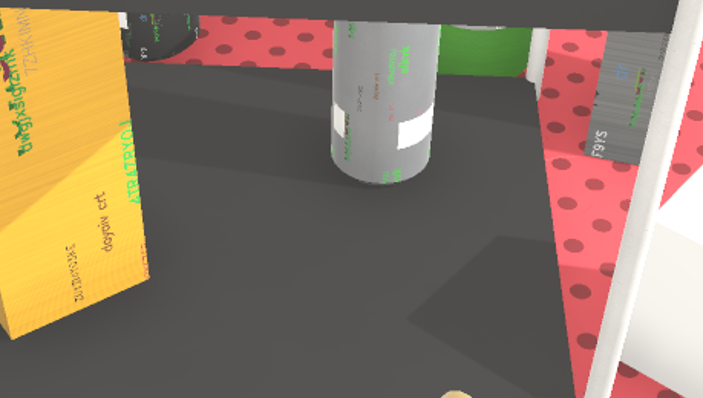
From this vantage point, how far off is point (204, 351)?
56.2 centimeters
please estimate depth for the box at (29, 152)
50.9 centimeters
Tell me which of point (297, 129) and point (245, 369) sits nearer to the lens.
point (245, 369)
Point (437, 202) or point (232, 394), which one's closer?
point (232, 394)
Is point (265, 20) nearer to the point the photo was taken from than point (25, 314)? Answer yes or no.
no
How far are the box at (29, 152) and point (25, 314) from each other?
8.9 centimeters
